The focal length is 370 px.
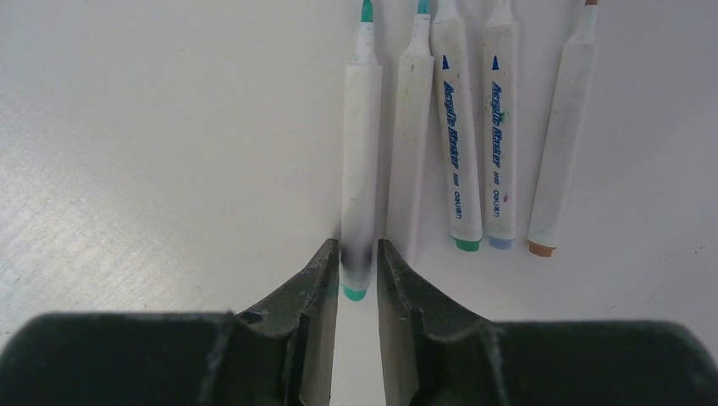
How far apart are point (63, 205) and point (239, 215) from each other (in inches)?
2.24

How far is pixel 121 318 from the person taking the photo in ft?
0.114

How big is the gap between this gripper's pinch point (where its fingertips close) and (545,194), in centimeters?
8.6

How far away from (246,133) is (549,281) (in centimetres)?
16.2

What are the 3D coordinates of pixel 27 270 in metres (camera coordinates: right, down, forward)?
(-0.116, 0.023, 0.126)

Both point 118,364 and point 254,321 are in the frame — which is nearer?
point 118,364

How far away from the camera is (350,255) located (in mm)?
147

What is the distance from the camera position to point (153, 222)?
130mm

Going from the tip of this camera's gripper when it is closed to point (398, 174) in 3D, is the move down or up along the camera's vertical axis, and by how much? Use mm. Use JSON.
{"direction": "up", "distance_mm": 28}

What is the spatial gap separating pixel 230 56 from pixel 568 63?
12.7cm

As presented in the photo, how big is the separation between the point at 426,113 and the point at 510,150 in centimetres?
3.9

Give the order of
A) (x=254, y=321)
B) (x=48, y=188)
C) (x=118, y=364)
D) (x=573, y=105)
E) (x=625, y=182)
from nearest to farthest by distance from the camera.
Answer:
1. (x=118, y=364)
2. (x=254, y=321)
3. (x=48, y=188)
4. (x=573, y=105)
5. (x=625, y=182)

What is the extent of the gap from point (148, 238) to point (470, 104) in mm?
128

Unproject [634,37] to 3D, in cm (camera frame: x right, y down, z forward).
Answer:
(11.3, -6.9, 15.0)

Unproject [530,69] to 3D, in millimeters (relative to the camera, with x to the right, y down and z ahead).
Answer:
(67, -53, 144)

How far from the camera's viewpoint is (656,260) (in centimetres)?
20.1

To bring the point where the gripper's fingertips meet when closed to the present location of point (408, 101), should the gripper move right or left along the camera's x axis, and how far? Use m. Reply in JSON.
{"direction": "right", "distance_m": 0.019}

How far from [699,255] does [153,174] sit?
282 millimetres

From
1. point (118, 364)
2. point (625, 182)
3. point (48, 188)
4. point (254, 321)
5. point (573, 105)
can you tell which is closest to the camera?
point (118, 364)

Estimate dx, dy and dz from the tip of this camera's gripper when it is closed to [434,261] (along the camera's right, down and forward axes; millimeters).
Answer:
(34, 10, 16)

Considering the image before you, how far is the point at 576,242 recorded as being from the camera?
18.2 centimetres

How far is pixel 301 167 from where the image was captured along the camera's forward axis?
0.446 feet

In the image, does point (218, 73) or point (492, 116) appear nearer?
point (218, 73)

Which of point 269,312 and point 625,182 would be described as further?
point 625,182

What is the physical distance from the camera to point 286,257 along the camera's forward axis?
0.483ft

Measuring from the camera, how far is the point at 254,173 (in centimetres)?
13.3

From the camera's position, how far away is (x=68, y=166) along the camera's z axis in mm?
118
